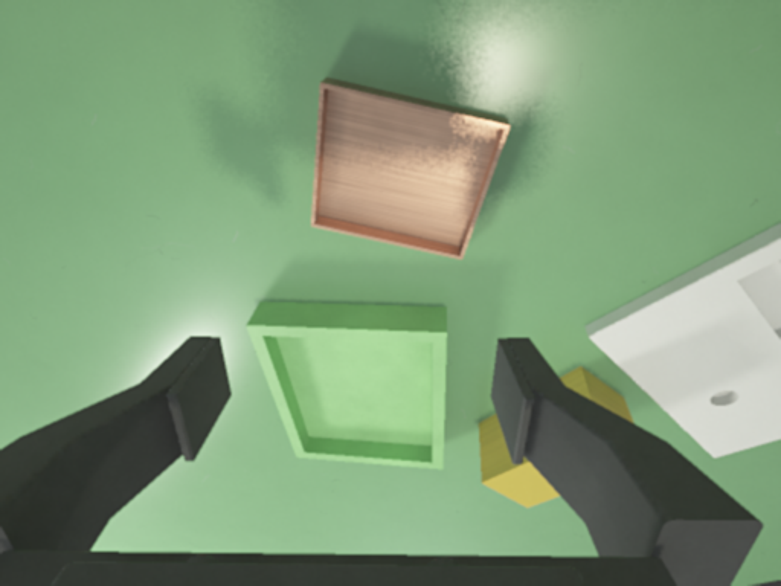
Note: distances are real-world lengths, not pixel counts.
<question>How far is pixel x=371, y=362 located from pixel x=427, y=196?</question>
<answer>About 4.3 inches.</answer>
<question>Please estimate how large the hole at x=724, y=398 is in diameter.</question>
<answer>About 0.5 inches.</answer>
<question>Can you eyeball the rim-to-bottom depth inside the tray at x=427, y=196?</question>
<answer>About 0.3 inches.</answer>
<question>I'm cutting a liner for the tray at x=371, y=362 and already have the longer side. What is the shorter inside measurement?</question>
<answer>About 3.6 inches.</answer>
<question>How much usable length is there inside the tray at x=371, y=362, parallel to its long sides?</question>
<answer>About 4.6 inches.</answer>
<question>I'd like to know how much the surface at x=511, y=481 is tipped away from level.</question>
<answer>About 0 degrees.</answer>
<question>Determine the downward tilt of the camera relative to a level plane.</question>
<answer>About 51 degrees.</answer>
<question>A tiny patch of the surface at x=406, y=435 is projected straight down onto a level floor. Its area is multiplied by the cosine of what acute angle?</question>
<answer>About 1 degree.</answer>
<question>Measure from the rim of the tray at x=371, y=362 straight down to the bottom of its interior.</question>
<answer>About 0.5 inches.</answer>
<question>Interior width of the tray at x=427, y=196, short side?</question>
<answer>About 2.3 inches.</answer>
